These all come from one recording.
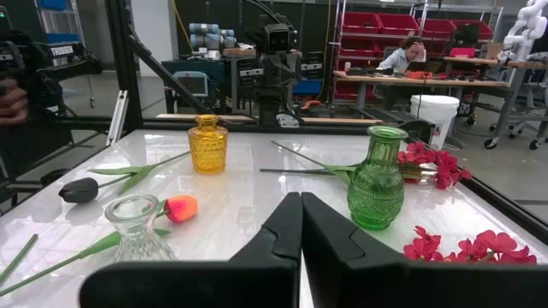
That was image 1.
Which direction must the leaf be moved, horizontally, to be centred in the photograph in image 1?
right
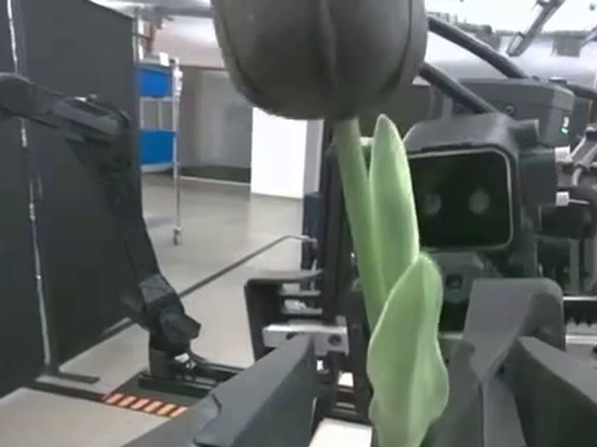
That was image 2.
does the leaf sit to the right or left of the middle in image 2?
right
